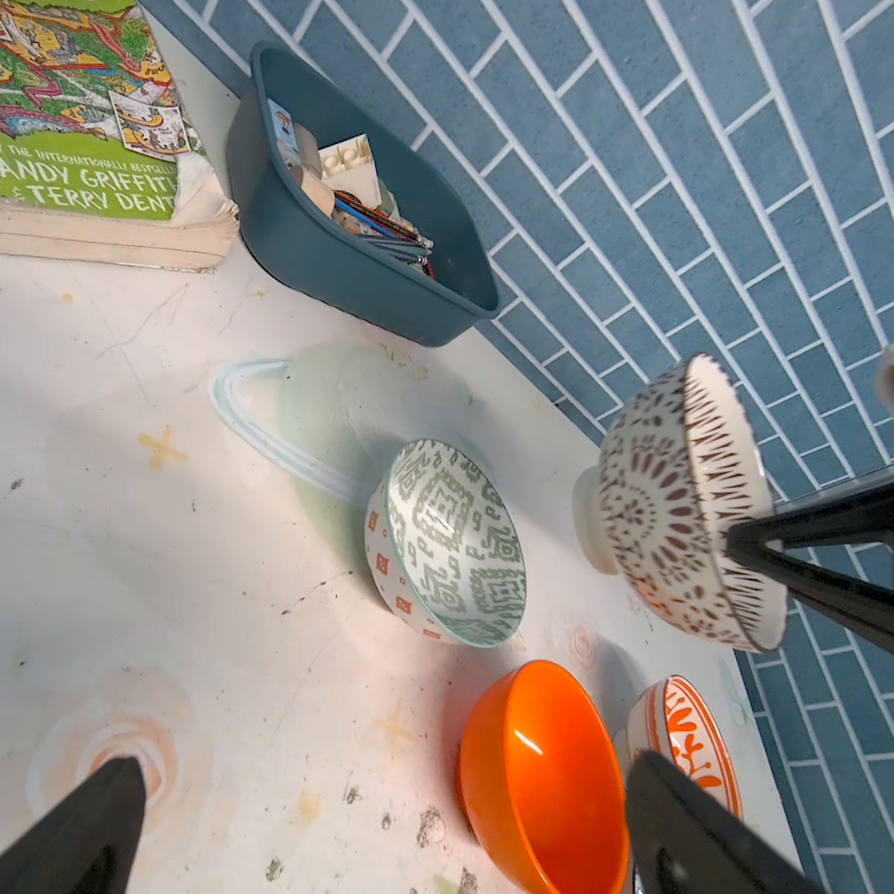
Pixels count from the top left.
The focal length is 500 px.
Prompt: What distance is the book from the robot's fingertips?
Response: 11 in

